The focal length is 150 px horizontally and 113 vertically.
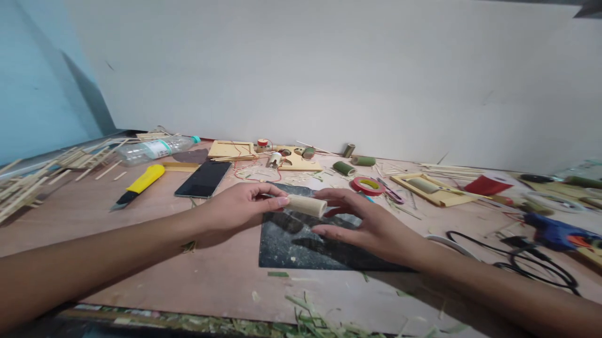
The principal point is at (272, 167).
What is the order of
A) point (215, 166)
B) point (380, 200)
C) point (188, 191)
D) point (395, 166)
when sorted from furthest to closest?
point (395, 166)
point (215, 166)
point (380, 200)
point (188, 191)

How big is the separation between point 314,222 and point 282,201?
97 mm

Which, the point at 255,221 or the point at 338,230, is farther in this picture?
the point at 255,221

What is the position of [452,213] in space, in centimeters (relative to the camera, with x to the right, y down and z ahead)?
(39.4, 13.4, 32.5)

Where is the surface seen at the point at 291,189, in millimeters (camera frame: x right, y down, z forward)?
(46, 69, 344)

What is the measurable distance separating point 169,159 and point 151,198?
0.20m

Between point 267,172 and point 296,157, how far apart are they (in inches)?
5.12

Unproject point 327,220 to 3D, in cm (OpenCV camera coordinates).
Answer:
(10.4, 12.9, 27.5)

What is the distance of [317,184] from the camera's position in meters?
0.38

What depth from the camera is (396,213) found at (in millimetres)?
310

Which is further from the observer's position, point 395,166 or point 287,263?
point 395,166

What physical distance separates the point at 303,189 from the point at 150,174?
0.35 metres

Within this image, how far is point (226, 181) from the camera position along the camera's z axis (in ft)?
1.16

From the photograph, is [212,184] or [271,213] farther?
[212,184]

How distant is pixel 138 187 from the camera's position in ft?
0.98

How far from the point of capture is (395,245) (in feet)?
0.56

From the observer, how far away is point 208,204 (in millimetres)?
185

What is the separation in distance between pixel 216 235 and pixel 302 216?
5.96 inches

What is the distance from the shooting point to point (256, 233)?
241 millimetres

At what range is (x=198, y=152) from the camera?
48.5 cm

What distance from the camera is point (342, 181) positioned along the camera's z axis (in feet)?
1.30

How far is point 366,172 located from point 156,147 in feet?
2.00

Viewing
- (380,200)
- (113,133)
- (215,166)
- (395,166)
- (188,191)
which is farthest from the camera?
(113,133)
